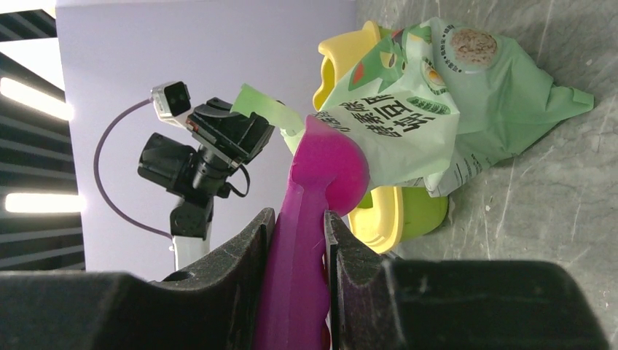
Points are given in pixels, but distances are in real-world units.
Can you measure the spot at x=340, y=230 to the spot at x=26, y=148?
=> Straight line: 3125 millimeters.
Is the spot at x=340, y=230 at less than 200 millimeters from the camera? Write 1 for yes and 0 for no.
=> 1
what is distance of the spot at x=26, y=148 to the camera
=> 2348 millimeters from the camera.
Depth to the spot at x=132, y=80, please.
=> That's 928 millimeters.
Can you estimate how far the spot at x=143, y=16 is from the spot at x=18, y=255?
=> The distance is about 2395 millimeters.
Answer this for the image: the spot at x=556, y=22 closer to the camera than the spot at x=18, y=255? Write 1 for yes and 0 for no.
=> 1
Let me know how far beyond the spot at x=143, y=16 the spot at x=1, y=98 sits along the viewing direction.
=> The spot at x=1, y=98 is 1238 millimeters farther back.
